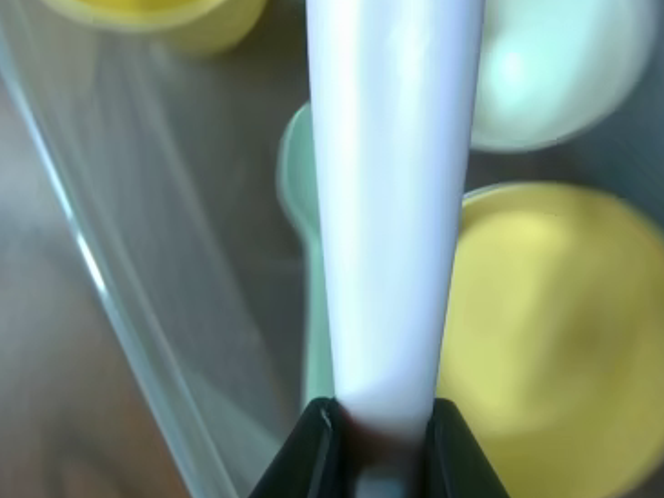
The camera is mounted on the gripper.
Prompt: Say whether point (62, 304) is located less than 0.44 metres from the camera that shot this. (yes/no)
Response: yes

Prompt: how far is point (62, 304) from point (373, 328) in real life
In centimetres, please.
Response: 21.5 centimetres

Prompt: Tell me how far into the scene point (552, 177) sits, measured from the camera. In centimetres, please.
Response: 25.6 centimetres

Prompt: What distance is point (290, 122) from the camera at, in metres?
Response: 0.253 metres

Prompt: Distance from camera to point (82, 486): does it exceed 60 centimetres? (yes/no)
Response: no

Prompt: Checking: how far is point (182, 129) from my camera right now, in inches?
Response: 10.0 inches

